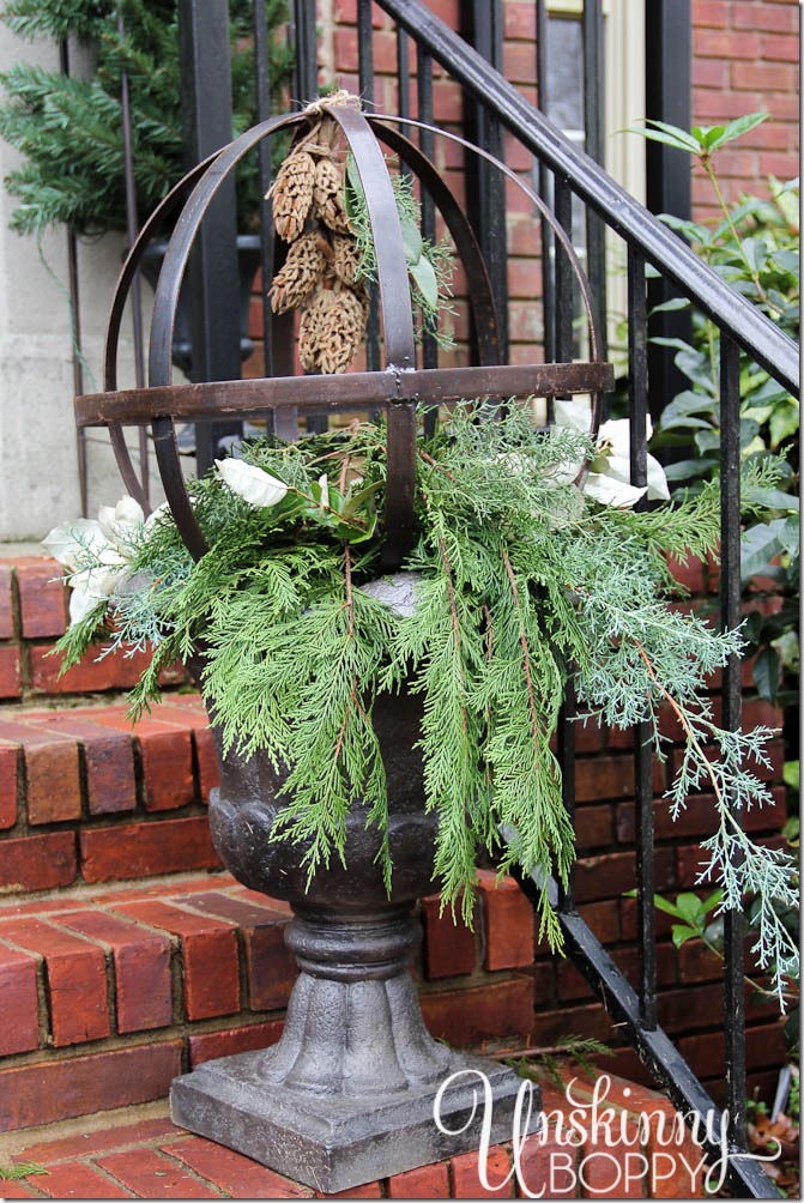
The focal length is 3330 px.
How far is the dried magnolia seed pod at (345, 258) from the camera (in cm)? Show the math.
Edges: (345, 236), (345, 286)
True span: about 4.6 cm
Span in pixels = 286 - 236 = 50 px
Distance = focal length * true span / span in pixels = 3330 * 4.6 / 50 = 306.4 cm
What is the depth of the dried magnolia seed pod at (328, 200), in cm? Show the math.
Edges: (324, 158), (333, 232)
True span: about 6.8 cm
Span in pixels = sqrt((333 - 324)^2 + (232 - 158)^2) = 75 px
Distance = focal length * true span / span in pixels = 3330 * 6.8 / 75 = 301.9 cm
